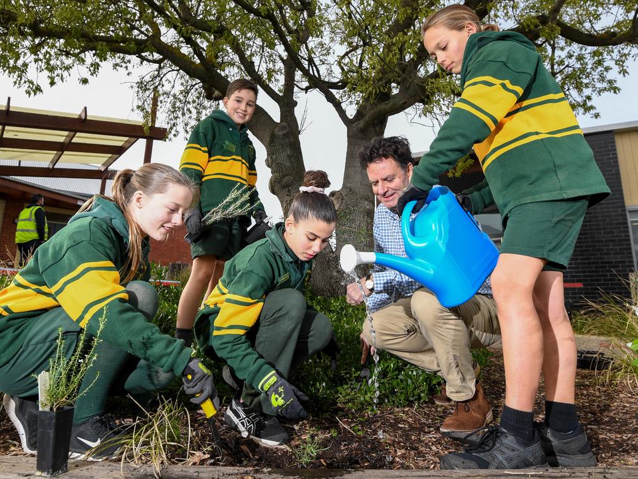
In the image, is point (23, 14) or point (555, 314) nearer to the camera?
point (555, 314)

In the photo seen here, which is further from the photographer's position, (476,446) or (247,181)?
(247,181)

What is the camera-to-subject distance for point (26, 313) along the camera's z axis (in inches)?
71.4

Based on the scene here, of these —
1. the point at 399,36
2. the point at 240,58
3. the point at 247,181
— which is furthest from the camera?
the point at 240,58

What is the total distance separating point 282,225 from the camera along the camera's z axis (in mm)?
2476

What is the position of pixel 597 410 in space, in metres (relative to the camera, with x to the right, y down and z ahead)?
(1.53, 0.94, 2.53)

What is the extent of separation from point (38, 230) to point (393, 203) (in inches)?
341

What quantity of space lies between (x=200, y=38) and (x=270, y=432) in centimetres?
667

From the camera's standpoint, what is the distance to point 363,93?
5.86 meters

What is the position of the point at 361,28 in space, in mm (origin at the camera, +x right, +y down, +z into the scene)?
(518, -2549, 5597)

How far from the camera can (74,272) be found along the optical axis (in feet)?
5.39

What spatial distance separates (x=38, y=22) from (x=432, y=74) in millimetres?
5262

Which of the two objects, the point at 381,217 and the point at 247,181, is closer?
the point at 381,217

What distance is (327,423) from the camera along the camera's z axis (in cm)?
219

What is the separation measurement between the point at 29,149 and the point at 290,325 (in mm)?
12011

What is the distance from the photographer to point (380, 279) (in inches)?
109

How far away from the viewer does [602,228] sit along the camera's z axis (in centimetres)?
940

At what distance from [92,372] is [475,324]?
1732 millimetres

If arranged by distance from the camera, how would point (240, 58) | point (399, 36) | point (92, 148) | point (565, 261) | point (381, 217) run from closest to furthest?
point (565, 261) < point (381, 217) < point (399, 36) < point (240, 58) < point (92, 148)

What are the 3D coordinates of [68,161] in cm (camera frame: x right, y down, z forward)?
(-689, -213, 1279)

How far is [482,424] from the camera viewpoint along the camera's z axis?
209cm

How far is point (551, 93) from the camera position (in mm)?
1876

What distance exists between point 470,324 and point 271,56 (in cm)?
631
